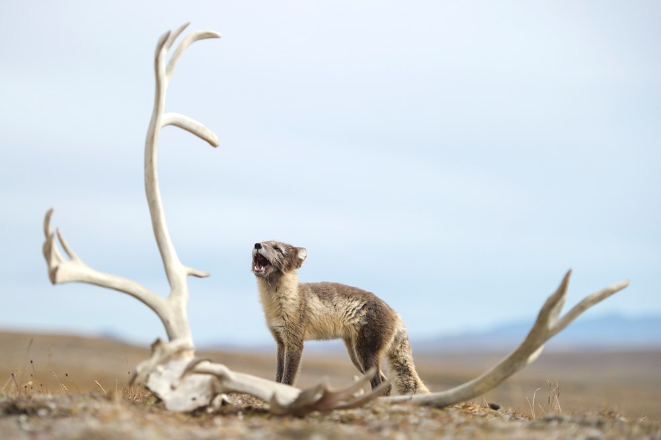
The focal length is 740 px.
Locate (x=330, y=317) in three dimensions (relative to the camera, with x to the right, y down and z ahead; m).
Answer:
(0.00, 1.38, 10.43)

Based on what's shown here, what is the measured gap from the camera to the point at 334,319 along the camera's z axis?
34.1 ft

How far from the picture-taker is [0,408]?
23.2ft

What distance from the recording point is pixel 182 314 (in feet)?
25.0

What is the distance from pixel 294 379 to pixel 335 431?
4257 millimetres

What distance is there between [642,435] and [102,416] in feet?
16.0

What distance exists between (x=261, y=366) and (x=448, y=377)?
33.6 feet

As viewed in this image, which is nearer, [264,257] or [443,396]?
[443,396]

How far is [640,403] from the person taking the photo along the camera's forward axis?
118 feet

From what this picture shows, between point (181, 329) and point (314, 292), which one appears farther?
point (314, 292)

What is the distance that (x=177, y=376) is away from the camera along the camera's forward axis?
707 cm

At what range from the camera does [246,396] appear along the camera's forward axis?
8.77m

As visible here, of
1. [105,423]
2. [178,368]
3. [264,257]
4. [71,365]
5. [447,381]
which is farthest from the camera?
[447,381]

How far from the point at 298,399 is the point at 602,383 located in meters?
48.4

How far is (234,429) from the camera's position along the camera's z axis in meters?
6.16

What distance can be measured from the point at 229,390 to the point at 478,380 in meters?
2.47

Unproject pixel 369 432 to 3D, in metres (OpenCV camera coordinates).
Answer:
(0.33, 1.80, 6.30)

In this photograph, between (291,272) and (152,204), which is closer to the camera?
(152,204)

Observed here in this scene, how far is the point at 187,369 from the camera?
696 cm

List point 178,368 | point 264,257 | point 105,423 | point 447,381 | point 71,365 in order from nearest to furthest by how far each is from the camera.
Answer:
point 105,423 < point 178,368 < point 264,257 < point 71,365 < point 447,381

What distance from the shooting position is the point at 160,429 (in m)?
6.00

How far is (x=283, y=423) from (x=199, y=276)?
214 cm

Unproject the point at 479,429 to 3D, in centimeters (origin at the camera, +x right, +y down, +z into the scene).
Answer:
(136, 190, 676)
